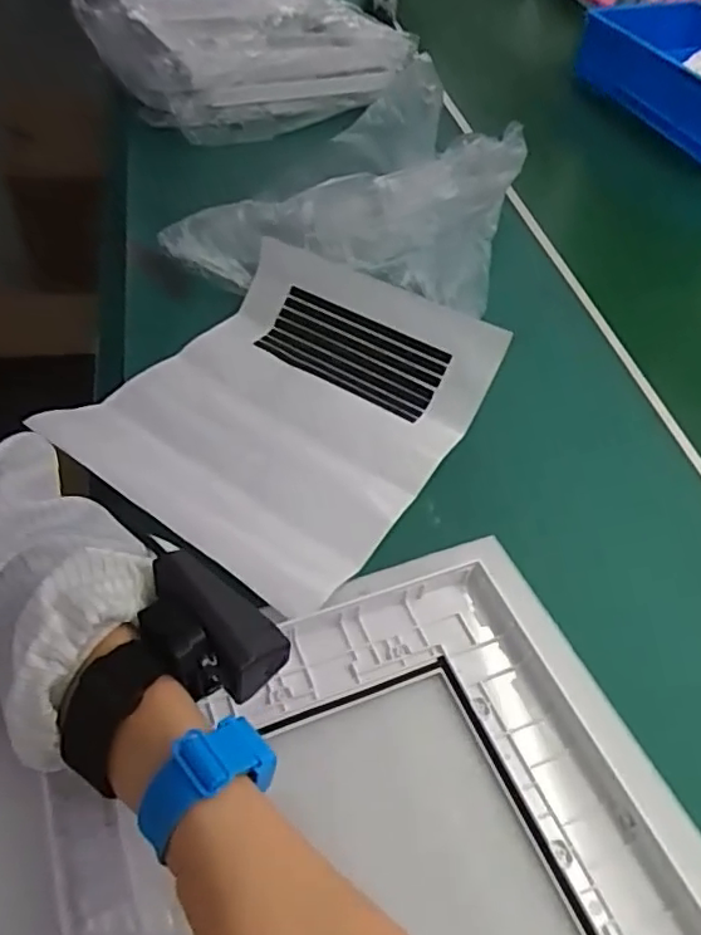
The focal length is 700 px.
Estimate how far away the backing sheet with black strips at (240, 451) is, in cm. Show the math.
Endpoints: (492, 324), (279, 614)
Physical size ~ 26.5 cm
Size in the image = sqrt((492 - 279)**2 + (614 - 324)**2) = 360 px
Depth = focal length * physical size / size in the image = 700 * 26.5 / 360 = 51.5 cm
